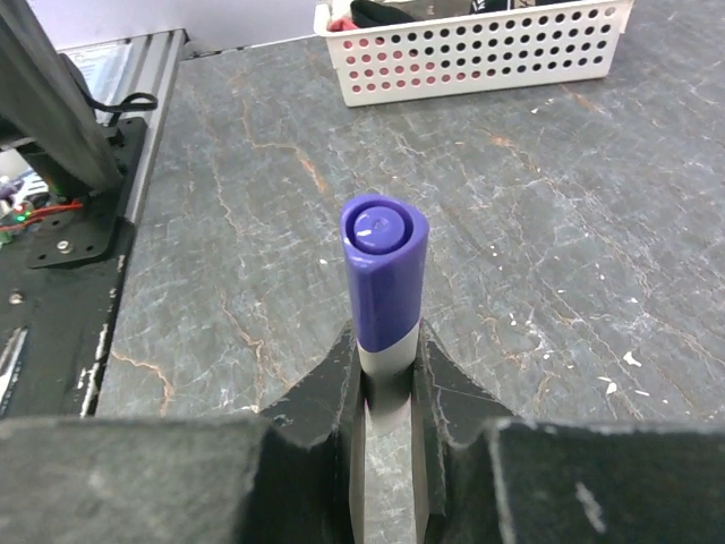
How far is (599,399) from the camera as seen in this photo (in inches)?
11.21

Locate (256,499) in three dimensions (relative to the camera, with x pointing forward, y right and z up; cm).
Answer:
(3.9, -0.8, -1.8)

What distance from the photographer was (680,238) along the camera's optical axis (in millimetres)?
345

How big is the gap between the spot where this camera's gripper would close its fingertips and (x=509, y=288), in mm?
216

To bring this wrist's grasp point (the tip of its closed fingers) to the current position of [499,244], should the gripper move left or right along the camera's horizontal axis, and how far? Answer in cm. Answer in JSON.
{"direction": "right", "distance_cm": 9.6}

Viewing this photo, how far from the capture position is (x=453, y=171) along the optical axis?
425mm

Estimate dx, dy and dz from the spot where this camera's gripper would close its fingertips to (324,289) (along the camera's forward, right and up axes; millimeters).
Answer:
(219, -36, 4)

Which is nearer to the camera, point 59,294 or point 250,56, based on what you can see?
point 59,294

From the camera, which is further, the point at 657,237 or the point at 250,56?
the point at 250,56

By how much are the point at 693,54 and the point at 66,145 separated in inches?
23.21

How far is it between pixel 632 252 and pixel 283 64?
441mm

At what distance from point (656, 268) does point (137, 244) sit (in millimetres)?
413

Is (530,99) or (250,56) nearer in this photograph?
(530,99)

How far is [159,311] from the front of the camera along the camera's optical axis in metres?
0.382

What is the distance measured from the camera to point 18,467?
0.034 m

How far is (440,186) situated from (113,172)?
286mm

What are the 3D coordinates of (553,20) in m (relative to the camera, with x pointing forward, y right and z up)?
(0.427, 0.172, 0.226)

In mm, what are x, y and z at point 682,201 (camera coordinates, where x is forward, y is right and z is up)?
(366, 252, 56)

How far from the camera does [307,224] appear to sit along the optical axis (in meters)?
0.414

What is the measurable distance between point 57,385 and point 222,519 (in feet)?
1.259

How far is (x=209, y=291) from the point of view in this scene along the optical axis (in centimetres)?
38.5

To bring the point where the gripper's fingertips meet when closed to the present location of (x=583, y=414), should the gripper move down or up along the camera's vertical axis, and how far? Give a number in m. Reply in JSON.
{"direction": "down", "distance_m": 0.067}

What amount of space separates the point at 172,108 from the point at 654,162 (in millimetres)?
492

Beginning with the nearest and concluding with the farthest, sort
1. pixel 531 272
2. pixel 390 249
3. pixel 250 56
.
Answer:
pixel 390 249 → pixel 531 272 → pixel 250 56

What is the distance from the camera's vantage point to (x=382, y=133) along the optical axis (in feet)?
1.559

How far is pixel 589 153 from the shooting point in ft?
1.359

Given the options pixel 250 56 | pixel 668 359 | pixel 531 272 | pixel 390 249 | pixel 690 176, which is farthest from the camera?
pixel 250 56
